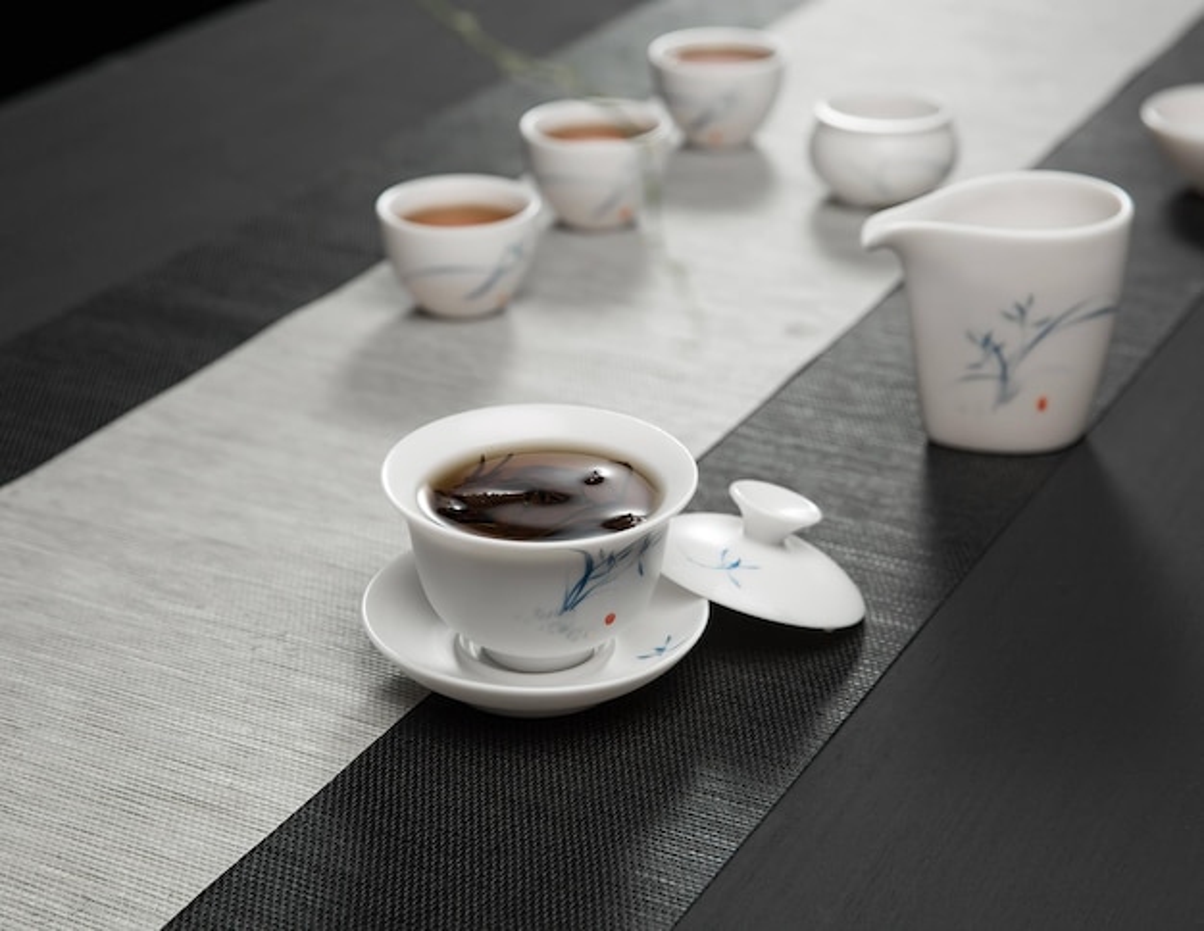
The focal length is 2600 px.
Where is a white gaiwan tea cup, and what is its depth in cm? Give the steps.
Location: (539, 570)
Edges: (408, 524), (666, 524)
Span in the image = 666 - 408 = 258 px
Real span ~ 7.8 cm
Depth = focal length * real span / span in the image = 2600 * 7.8 / 258 = 78.6 cm
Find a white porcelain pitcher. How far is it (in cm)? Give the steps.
Location: (1010, 302)
Edges: (999, 451), (1020, 172)
Span in the image = sqrt((1020 - 999)**2 + (451 - 172)**2) = 280 px
Real span ~ 10.1 cm
Depth = focal length * real span / span in the image = 2600 * 10.1 / 280 = 93.8 cm
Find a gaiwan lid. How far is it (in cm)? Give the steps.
Location: (762, 560)
Edges: (674, 520), (864, 606)
Span in the image = sqrt((864 - 674)**2 + (606 - 520)**2) = 209 px
Real span ~ 6.7 cm
Depth = focal length * real span / span in the image = 2600 * 6.7 / 209 = 83.3 cm
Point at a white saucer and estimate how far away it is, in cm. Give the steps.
Location: (508, 687)
Edges: (370, 637), (677, 660)
Span in the image = sqrt((677 - 370)**2 + (660 - 637)**2) = 308 px
Real span ~ 9.6 cm
Depth = focal length * real span / span in the image = 2600 * 9.6 / 308 = 81.0 cm
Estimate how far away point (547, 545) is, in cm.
75.4
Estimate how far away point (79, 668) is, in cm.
84.0
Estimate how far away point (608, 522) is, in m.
0.781
